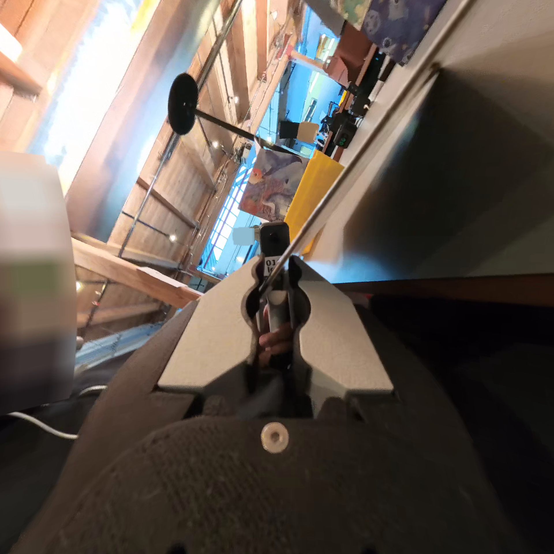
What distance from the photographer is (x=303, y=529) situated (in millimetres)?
39

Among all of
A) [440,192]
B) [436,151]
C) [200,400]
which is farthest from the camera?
[436,151]

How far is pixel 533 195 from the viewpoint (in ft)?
0.291

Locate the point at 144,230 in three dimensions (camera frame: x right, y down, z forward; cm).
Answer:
(-263.8, -92.9, 463.5)

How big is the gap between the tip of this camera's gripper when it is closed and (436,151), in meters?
0.148

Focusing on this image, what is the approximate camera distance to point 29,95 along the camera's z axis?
6.655ft

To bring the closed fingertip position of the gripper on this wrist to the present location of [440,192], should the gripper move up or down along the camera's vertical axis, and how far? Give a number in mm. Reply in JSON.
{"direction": "up", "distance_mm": 40}

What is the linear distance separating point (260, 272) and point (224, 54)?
651.3 centimetres

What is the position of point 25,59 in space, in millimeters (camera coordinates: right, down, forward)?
(-1882, -1626, 1741)

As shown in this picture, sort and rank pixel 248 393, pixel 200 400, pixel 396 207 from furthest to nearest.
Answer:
pixel 248 393, pixel 396 207, pixel 200 400

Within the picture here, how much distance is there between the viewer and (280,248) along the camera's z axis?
1.147ft

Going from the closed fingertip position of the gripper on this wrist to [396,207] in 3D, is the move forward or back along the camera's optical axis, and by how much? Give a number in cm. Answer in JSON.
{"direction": "forward", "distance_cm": 5.5}

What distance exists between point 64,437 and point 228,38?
6.736 metres

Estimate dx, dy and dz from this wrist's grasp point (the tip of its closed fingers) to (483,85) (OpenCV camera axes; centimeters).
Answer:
(13.6, -11.2, 0.1)

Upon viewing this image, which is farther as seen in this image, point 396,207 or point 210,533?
point 396,207

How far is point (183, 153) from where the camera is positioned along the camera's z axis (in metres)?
4.768

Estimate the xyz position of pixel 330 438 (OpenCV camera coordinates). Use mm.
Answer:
(11, 35, 50)

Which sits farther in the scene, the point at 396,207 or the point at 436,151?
the point at 396,207

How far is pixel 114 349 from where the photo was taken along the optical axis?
4.332 m

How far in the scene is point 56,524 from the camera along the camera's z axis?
0.136 feet

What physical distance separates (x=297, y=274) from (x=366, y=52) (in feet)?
8.722

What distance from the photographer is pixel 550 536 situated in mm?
69

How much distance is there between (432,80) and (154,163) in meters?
4.639

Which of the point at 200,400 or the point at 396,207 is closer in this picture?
the point at 200,400

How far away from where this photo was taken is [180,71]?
2.467m

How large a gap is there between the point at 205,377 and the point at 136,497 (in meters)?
0.027

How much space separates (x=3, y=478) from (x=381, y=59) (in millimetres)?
2789
